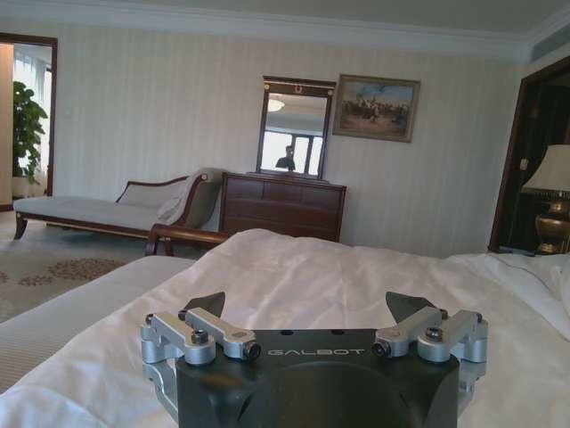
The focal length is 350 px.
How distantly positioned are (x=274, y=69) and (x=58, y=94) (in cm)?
239.1

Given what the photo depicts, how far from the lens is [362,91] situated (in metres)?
3.509

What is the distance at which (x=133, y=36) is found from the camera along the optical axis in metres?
3.660

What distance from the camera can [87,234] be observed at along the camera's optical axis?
371.9 cm

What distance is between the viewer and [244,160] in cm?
370.3

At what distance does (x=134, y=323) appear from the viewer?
62.8cm

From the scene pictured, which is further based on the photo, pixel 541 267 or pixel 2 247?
pixel 2 247

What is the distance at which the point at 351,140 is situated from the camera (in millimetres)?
3582

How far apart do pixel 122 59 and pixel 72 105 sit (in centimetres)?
75.8

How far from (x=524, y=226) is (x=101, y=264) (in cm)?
381.2

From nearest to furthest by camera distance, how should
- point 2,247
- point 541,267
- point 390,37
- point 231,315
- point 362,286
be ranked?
1. point 231,315
2. point 362,286
3. point 541,267
4. point 2,247
5. point 390,37

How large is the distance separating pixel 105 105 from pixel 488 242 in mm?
4279

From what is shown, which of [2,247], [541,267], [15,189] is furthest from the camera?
[15,189]

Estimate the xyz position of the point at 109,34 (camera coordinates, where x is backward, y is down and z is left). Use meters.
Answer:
(-3.680, -1.944, 1.876)

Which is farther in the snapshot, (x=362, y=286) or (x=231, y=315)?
(x=362, y=286)

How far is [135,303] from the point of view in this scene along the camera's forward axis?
2.338 feet

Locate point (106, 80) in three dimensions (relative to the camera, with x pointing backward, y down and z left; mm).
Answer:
(-3738, -1476, 1933)

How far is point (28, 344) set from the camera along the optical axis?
0.873m

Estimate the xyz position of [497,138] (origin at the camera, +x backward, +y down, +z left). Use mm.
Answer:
(-3446, -787, -2083)

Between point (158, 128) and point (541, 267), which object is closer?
point (541, 267)

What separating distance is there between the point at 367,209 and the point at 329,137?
2.736 ft

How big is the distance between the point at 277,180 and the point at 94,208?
1769mm

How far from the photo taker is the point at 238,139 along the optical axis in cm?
368.2
